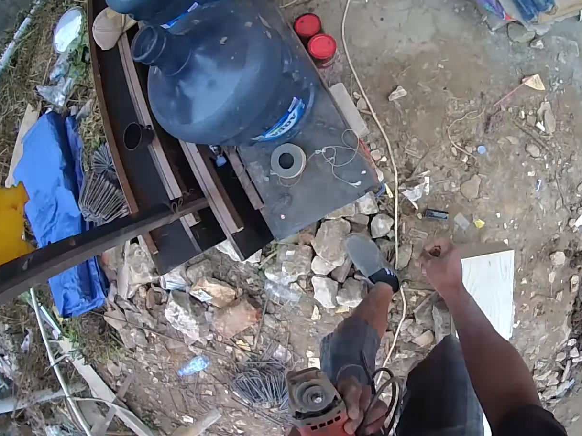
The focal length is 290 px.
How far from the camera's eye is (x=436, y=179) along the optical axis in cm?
94.4

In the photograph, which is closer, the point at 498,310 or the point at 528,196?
the point at 498,310

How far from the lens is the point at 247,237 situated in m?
0.846

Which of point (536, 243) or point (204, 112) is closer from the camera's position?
point (204, 112)

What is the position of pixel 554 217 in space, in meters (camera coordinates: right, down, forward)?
(1.019, 0.016, 0.807)

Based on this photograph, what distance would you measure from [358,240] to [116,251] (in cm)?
108.1

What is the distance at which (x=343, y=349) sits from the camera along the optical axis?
609 millimetres

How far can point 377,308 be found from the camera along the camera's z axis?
31.26 inches

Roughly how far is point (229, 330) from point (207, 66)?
3.478ft

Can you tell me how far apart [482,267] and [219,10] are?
0.912 m

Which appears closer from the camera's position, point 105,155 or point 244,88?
point 244,88

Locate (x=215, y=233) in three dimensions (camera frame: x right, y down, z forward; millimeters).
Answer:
(-226, 46, 860)

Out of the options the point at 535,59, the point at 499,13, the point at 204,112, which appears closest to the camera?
the point at 204,112

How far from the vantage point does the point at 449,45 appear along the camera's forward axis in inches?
33.00

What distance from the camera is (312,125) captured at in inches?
28.86

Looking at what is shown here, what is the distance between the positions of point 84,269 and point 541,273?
1.943 meters

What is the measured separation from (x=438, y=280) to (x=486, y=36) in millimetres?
973

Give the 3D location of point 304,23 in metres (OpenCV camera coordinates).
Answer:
(0.017, -0.681, 0.872)

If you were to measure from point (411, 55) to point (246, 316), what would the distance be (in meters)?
1.197

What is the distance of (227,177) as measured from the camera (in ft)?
2.818

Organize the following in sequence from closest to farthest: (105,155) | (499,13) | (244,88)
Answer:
(244,88), (499,13), (105,155)

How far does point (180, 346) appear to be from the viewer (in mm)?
1294

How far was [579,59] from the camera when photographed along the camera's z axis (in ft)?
2.111
